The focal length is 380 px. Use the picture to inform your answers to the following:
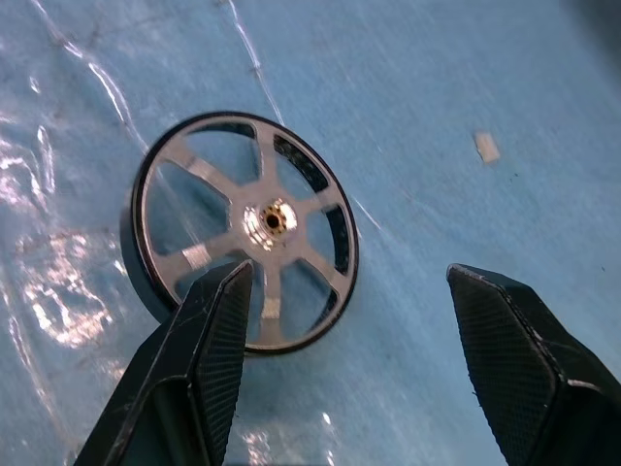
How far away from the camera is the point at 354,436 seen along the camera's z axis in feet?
0.465

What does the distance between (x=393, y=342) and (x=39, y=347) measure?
12.5cm

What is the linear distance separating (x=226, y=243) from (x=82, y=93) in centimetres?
8.0

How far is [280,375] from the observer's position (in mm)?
137

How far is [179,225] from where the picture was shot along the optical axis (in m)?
0.137

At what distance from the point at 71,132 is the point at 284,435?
131 millimetres

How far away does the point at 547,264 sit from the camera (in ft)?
0.684

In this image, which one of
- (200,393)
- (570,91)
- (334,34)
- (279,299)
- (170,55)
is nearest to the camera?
(200,393)

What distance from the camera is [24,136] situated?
13.0 cm

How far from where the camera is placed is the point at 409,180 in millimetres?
187

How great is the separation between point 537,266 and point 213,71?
0.190 meters

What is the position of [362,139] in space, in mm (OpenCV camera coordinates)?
(27, -45, 183)

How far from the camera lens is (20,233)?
0.122 m

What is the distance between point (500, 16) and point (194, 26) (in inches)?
8.45

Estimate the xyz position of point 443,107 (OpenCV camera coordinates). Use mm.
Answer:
(76, -70, 212)

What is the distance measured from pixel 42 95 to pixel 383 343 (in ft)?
0.519

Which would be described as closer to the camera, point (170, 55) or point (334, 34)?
point (170, 55)

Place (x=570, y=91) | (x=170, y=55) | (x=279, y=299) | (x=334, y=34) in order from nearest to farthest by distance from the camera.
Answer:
(x=279, y=299), (x=170, y=55), (x=334, y=34), (x=570, y=91)

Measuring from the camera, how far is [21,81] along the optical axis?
0.133m

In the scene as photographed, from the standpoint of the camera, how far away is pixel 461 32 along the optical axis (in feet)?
0.785

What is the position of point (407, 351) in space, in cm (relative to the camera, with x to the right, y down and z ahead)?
(4.2, 4.9, 15.9)

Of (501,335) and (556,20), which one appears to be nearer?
(501,335)
